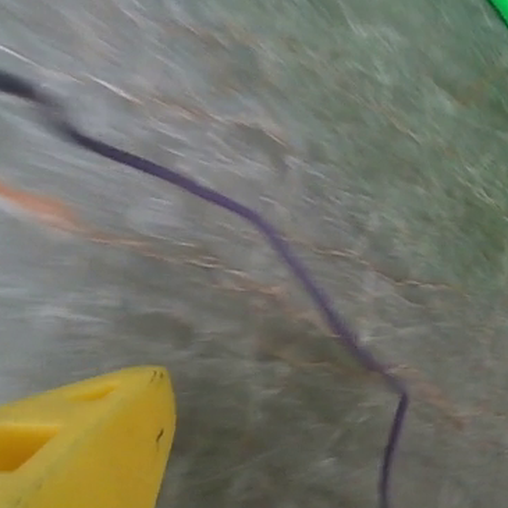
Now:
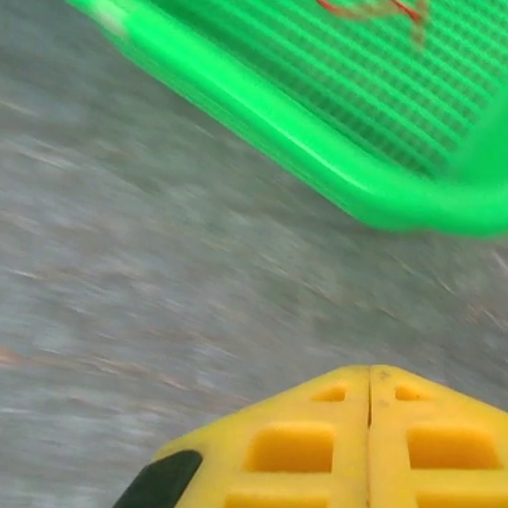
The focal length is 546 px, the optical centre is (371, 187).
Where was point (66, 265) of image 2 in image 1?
[183, 93]
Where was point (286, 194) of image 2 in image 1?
[506, 82]
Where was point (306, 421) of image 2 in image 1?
on the gripper
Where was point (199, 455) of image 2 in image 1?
on the gripper
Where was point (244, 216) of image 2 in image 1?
[448, 97]
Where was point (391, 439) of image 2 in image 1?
on the gripper
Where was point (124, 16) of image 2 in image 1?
out of view
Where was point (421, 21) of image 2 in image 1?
out of view
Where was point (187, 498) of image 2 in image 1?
on the gripper
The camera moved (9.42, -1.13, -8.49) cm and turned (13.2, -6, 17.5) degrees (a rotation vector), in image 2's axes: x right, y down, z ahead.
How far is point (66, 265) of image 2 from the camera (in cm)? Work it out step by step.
In image 1: (183, 93)
Lens distortion: small
Corrected for the turn = (183, 93) rotated by (-13.2, 6, -17.5) degrees = (245, 269)
Parallax in x = 245 - 66 = 179 px
Pixels from centre = 245 - 371 = -126 px
Depth = (focal length * move right - pixels from centre * move ahead) / parallax = (546 * 9.42 - (-126) * (-8.49)) / 179 = (5143.32 - 1069.74) / 179 = 4073.58 / 179 = 22.8 cm
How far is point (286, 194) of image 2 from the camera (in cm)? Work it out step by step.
In image 1: (506, 82)
Lens distortion: small
Corrected for the turn = (506, 82) rotated by (-13.2, 6, -17.5) degrees = (544, 162)
Parallax in x = 544 - 286 = 258 px
Pixels from centre = 544 - 371 = 173 px
Depth = (focal length * move right - pixels from centre * move ahead) / parallax = (546 * 9.42 - 173 * (-8.49)) / 258 = (5143.32 - (-1468.77)) / 258 = 6612.09 / 258 = 25.6 cm
